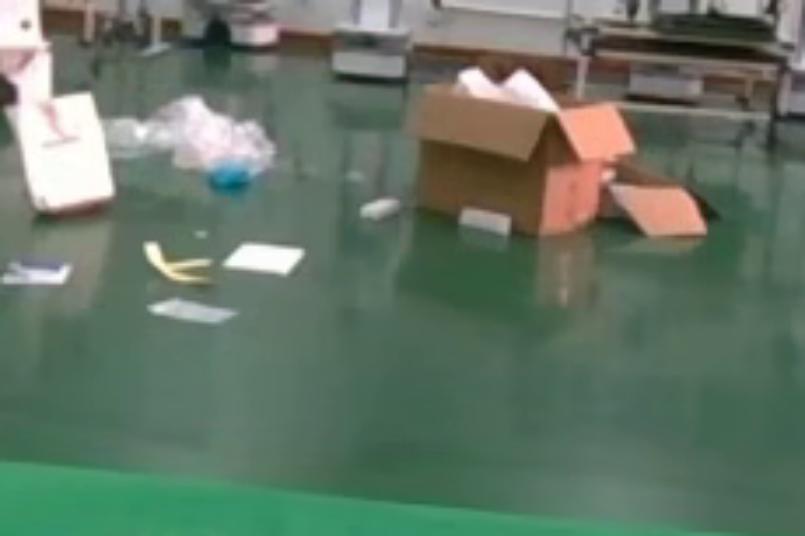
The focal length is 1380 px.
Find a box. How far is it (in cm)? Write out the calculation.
Pixel: (498, 155)
Endpoints: (420, 150), (604, 174)
Span in pixels = √((604 - 420)² + (174 - 150)²) = 186 px
Actual span ≈ 59.0 cm
Distance from the camera = focal length · actual span / span in pixels = 1380 · 59.0 / 186 = 437.7 cm
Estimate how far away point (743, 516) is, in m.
2.610
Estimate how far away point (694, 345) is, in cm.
352.6
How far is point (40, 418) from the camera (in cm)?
279.9
